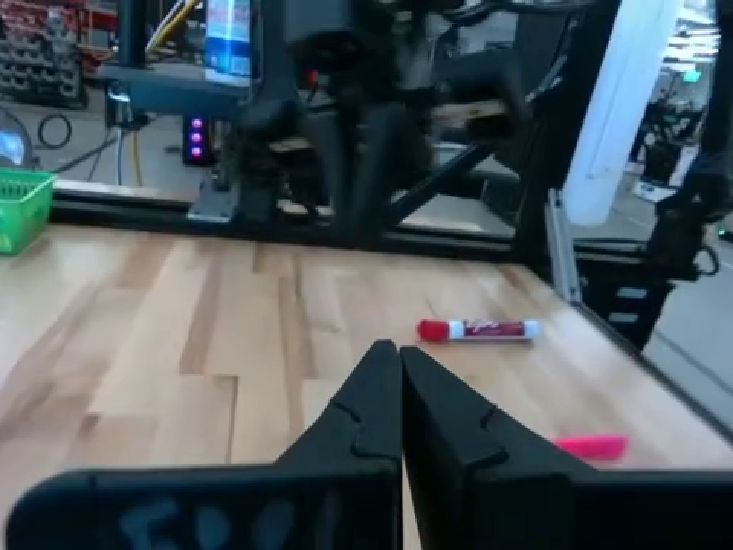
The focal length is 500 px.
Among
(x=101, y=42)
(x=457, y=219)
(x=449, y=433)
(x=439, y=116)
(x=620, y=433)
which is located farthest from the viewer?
(x=101, y=42)

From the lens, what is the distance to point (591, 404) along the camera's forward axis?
0.387 meters

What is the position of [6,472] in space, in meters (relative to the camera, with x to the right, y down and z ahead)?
(-0.181, 0.100, 0.243)

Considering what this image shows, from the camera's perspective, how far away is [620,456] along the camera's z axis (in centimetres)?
33.4

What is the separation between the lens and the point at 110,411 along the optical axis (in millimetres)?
295

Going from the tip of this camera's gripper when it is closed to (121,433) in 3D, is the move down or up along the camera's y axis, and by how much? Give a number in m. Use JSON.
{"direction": "down", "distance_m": 0.071}

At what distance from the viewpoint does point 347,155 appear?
308mm

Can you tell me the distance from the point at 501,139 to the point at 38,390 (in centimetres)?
32.6

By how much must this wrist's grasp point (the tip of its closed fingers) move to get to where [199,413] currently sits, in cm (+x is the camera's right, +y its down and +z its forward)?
(-11.3, 6.6, 19.7)

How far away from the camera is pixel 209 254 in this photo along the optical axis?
53.8 centimetres

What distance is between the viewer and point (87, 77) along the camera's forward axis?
15.314 feet

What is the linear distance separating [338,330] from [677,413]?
0.282 metres

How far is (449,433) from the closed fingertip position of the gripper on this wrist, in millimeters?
42

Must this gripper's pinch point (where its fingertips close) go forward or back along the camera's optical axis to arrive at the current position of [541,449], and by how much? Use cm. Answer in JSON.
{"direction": "back", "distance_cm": 4.7}

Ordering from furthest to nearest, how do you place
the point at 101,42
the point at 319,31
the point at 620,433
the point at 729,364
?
the point at 101,42 → the point at 729,364 → the point at 620,433 → the point at 319,31

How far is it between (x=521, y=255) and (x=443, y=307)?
0.210m

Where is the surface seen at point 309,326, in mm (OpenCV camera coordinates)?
(-50, 44, 429)

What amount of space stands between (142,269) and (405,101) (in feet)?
1.040

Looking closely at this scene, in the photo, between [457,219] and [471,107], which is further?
[457,219]

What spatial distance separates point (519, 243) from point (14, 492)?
0.587 meters

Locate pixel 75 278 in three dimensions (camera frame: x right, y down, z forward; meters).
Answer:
(-0.262, 0.003, 0.439)

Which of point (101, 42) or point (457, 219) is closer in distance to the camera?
point (457, 219)

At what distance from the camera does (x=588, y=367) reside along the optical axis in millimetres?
442

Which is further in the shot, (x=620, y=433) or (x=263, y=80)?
(x=263, y=80)

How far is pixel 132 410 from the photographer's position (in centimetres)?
29.8

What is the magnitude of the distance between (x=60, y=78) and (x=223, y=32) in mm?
4753

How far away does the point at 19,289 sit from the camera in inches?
16.00
